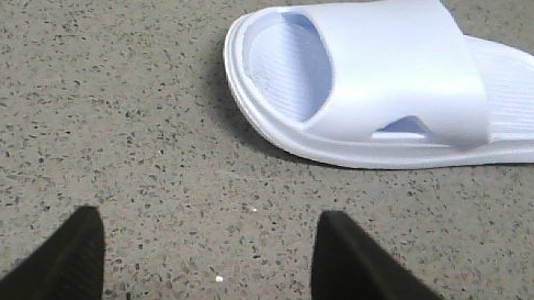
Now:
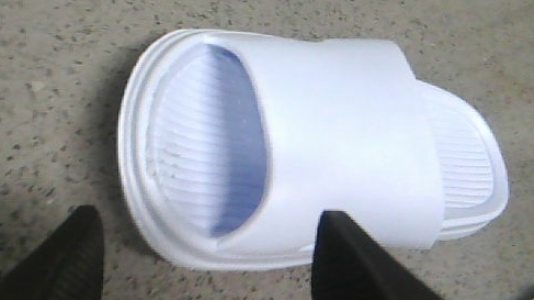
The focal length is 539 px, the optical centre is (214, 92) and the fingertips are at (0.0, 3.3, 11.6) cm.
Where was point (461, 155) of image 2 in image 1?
[533, 95]
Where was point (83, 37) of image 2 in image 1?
[196, 24]
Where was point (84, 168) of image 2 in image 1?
[207, 98]
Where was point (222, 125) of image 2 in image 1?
[300, 64]
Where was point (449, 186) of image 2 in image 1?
[522, 116]
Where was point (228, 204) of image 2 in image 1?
[310, 104]
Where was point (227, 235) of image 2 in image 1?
[309, 118]
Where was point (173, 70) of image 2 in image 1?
[257, 26]
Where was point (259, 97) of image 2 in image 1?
[322, 36]
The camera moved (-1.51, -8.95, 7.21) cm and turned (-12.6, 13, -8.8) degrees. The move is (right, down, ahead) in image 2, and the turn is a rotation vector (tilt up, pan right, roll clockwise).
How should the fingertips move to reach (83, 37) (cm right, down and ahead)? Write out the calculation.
Same point in image 1: (196, 24)
Lens distortion: small
Corrected for the turn = (196, 24) rotated by (12.6, -13, 8.8) degrees = (87, -119)
Disparity in y = -119 - 37 = -156 px
Pixels from centre = -119 - 92 = -211 px
Depth = (focal length · move down - pixels from centre · move ahead) / disparity = (539 · (-8.95) - (-211) · 7.21) / (-156) = (-4824.05 - (-1521.31)) / (-156) = -3302.74 / (-156) = 21.2 cm
Right of the camera = (x - centre x) · depth / focal length = (83 - 214) · 21.2 / 539 = -5.2 cm
Down from the camera = (y - centre y) · depth / focal length = (37 - 92) · 21.2 / 539 = -2.2 cm
Offset = (right, down, depth) - fingertips = (-5.2, -2.2, 21.2) - (0.0, 3.3, 11.6) = (-5.2, -5.5, 9.6) cm
Between the fingers? no
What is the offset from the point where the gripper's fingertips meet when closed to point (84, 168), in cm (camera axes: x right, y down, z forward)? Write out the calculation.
Same point in image 1: (207, 98)
Lens distortion: small
Corrected for the turn = (207, 98) rotated by (12.6, -13, 8.8) degrees = (89, -35)
Disparity in y = -35 - 168 = -203 px
Pixels from centre = -35 - 92 = -127 px
Depth = (focal length · move down - pixels from centre · move ahead) / disparity = (539 · (-8.95) - (-127) · 7.21) / (-203) = (-4824.05 - (-915.67)) / (-203) = -3908.38 / (-203) = 19.3 cm
Right of the camera = (x - centre x) · depth / focal length = (84 - 214) · 19.3 / 539 = -4.7 cm
Down from the camera = (y - centre y) · depth / focal length = (168 - 92) · 19.3 / 539 = 2.7 cm
Offset = (right, down, depth) - fingertips = (-4.7, 2.7, 19.3) - (0.0, 3.3, 11.6) = (-4.7, -0.6, 7.7) cm
Between the fingers? no
